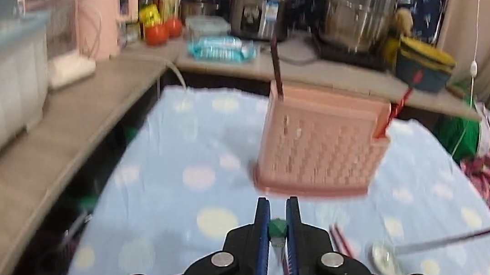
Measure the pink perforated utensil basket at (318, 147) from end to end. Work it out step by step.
Real size ≈ 15.6 cm
Edge pixels: (314, 196), (333, 92)
Size in pixels = √((333 - 314)² + (196 - 92)²) = 106 px
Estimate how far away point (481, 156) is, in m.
0.96
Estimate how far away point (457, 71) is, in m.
1.18
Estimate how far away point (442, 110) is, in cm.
82.2
